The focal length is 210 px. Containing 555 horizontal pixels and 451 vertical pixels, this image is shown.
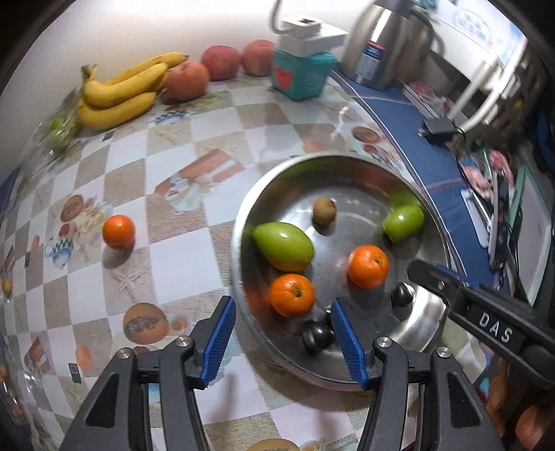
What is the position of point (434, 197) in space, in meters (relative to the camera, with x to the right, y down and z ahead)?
(0.237, -0.071, 0.261)

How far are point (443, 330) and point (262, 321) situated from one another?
22.5 centimetres

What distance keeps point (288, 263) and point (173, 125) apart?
0.254m

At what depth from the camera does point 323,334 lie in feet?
0.521

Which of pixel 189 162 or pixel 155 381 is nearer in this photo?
pixel 155 381

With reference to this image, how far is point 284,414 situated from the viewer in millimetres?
149

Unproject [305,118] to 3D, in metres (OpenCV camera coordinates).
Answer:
(0.035, -0.184, 0.273)

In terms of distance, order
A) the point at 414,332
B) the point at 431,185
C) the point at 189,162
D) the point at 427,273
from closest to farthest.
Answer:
1. the point at 427,273
2. the point at 414,332
3. the point at 189,162
4. the point at 431,185

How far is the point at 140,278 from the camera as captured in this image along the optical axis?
175 mm

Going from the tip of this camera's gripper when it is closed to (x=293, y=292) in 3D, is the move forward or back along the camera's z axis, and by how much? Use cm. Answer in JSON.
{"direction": "forward", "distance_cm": 3.2}

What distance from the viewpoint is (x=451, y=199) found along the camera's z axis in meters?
0.270

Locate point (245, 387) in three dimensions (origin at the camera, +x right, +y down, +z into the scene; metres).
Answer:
(-0.032, 0.127, 0.157)

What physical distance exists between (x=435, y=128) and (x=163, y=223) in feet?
1.564

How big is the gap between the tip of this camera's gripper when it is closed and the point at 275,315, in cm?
5.2

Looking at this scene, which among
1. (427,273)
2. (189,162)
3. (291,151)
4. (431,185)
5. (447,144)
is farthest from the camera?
(447,144)

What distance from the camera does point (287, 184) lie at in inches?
8.12

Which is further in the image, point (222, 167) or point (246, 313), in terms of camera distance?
point (222, 167)

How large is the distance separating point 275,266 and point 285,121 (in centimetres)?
21.0

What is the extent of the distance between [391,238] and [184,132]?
0.289 m

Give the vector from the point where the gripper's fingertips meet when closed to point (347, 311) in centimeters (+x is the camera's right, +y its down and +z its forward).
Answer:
(3.3, -0.1, -3.2)

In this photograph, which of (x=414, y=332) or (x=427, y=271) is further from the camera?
(x=414, y=332)

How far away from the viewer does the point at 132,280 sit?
0.173 metres

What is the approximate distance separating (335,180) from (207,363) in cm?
21.8

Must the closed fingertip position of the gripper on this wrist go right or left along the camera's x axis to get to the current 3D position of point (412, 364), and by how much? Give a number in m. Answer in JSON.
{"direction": "right", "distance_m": 0.054}

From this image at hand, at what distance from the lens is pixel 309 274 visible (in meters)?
0.199

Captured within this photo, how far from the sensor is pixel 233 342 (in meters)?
0.170

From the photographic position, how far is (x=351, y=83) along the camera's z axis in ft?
1.139
